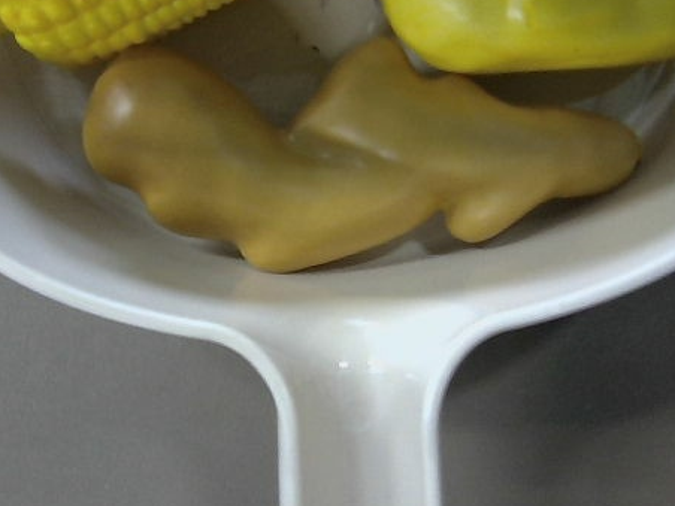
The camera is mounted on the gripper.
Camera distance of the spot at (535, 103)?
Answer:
The camera sees the spot at (535, 103) at a depth of 18.3 centimetres.
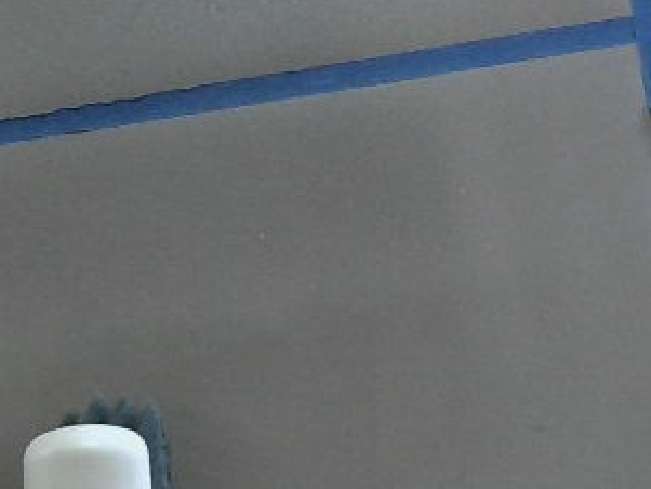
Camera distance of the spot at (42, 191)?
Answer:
The camera sees the spot at (42, 191) at a depth of 37.0 centimetres.
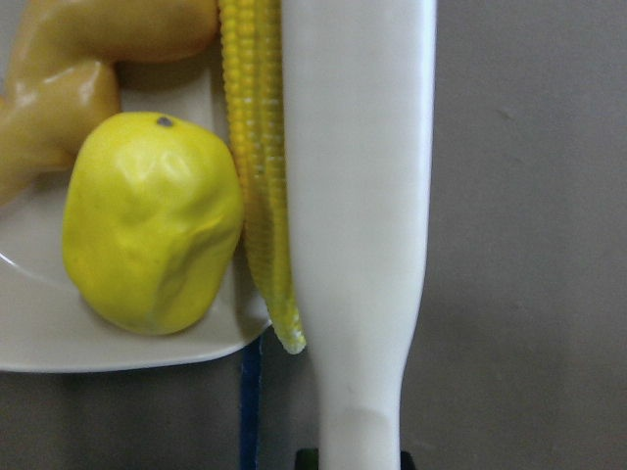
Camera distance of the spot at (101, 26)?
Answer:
The camera sees the spot at (101, 26) at a depth of 15.6 centimetres.
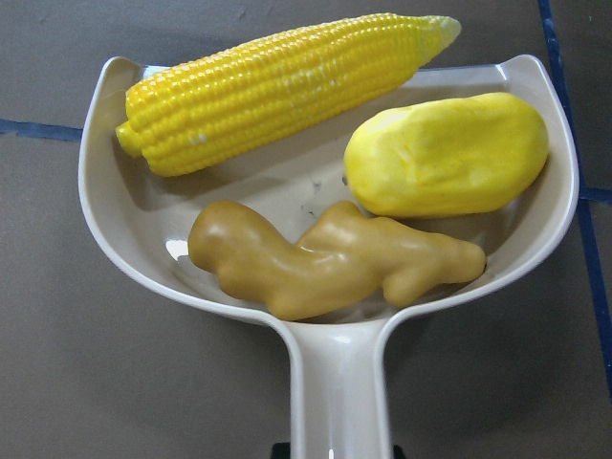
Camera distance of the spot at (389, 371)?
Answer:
The camera sees the spot at (389, 371) at a depth of 23.3 centimetres.
